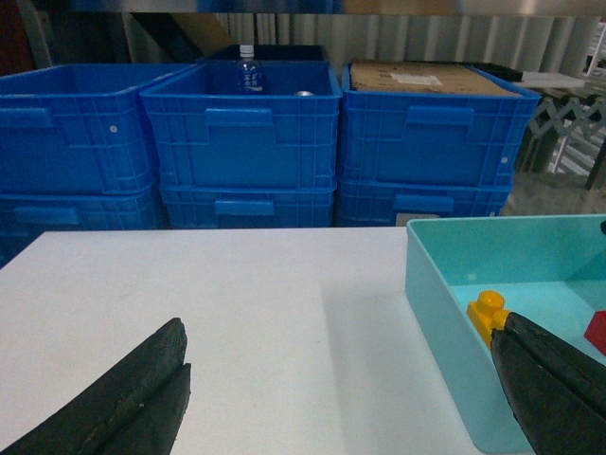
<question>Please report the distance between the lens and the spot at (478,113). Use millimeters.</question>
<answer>Depth: 622 mm.</answer>
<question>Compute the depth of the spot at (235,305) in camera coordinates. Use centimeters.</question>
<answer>Around 48.4 cm.</answer>
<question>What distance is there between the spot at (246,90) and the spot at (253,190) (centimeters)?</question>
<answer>About 33.6 cm, straight-line.</answer>
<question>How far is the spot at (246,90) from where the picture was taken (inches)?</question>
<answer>Depth: 34.3 in.</answer>
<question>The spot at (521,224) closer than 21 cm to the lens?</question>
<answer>no</answer>
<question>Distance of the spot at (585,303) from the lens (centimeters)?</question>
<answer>48.4 cm or so.</answer>
